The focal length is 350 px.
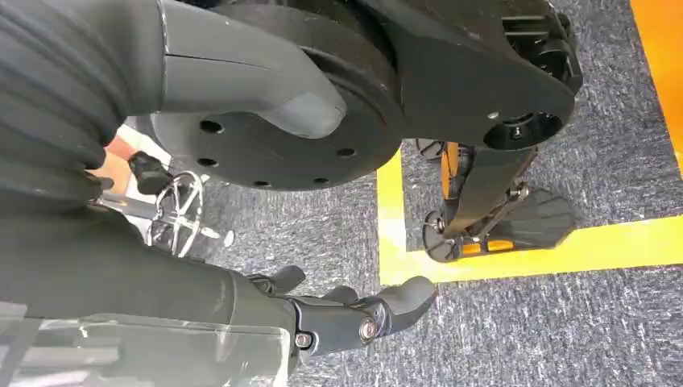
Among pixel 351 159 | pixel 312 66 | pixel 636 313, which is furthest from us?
pixel 636 313

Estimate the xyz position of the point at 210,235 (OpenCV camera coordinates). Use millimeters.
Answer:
(-314, 94, 831)

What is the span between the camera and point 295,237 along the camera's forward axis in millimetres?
685

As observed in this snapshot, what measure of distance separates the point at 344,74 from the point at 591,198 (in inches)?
17.70

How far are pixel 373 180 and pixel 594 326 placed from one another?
1.199 ft

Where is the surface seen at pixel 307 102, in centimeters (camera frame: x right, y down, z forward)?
(-0.9, -2.5, 9.4)

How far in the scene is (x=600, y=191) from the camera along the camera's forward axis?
16.63 inches

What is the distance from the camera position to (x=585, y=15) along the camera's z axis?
0.475 metres

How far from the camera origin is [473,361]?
0.457 m

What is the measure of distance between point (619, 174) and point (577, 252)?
10.6 cm

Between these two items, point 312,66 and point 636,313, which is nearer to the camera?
point 312,66

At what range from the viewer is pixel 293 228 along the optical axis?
0.695m

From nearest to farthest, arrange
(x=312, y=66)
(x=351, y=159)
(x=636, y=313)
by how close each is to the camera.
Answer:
(x=312, y=66) → (x=351, y=159) → (x=636, y=313)

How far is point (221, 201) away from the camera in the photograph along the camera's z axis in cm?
85.1

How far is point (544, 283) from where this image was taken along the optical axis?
43.2 cm

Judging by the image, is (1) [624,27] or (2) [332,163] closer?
(2) [332,163]

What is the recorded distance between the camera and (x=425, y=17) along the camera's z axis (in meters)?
0.122

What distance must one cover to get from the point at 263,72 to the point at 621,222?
1.562 ft

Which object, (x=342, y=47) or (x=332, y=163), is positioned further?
(x=332, y=163)

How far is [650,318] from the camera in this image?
14.63 inches

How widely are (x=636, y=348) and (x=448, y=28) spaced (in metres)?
0.434

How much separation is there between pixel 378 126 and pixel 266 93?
46 mm

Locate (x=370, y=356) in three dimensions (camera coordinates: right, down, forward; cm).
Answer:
(4.4, 25.0, 54.2)
